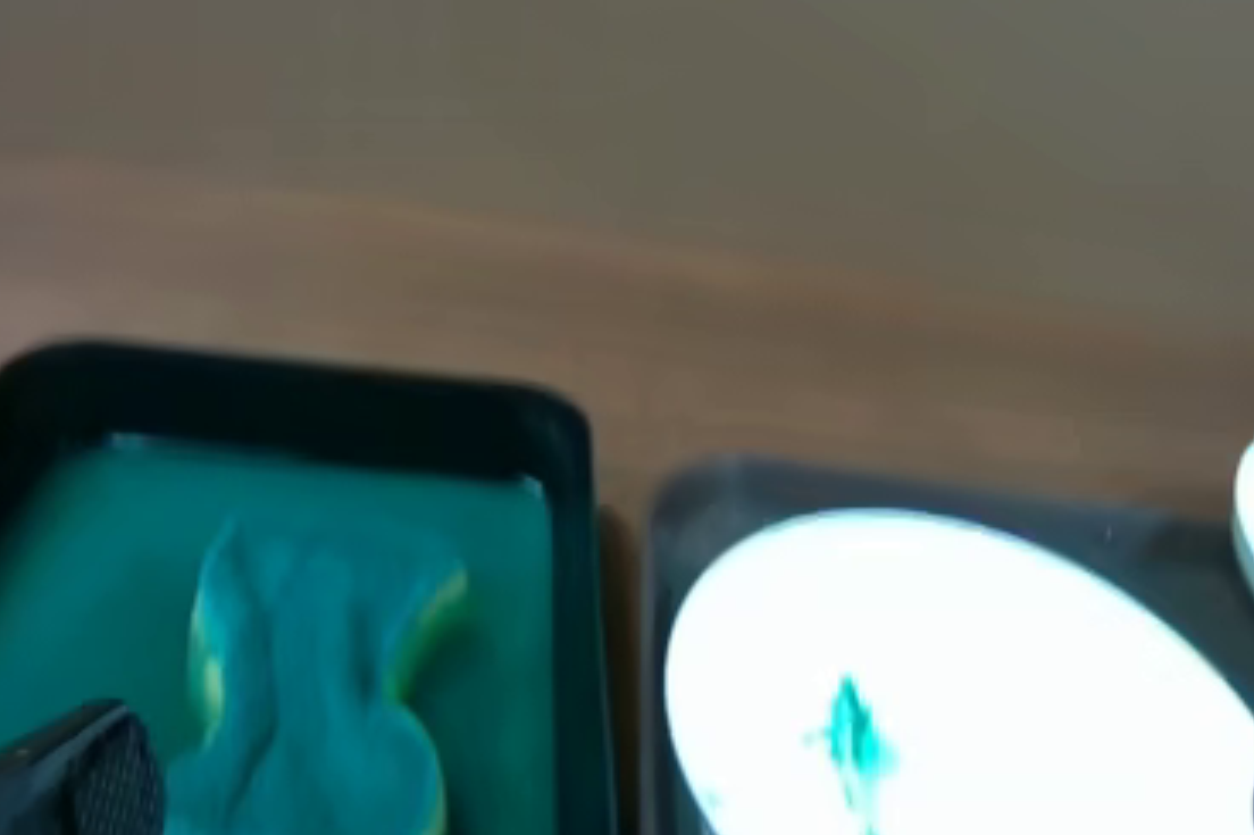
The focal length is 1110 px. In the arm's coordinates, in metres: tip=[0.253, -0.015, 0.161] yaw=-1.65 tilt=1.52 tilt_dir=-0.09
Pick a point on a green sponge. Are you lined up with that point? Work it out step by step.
Green sponge: at (304, 826)
Spot straight below the gripper: below the image
Error right in the image ≈ -0.061 m
Error up in the image ≈ 0.095 m
Image right, in the arm's axes = (cos(yaw), sin(yaw)) = (cos(-1.65), sin(-1.65)) = (-0.079, -0.997)
Image up, in the arm's axes = (-sin(yaw), cos(yaw)) = (0.997, -0.079)
Move = error right * image right + error up * image up = -0.061 * (-0.079, -0.997) + 0.095 * (0.997, -0.079) = (0.100, 0.053) m
Target = tip + move = (0.253, -0.015) + (0.100, 0.053) = (0.353, 0.038) m
Length of the move = sqrt(0.100^2 + 0.053^2) = 0.113 m
Lined up (within 0.02 m)? 0.113 >= 0.02, so no
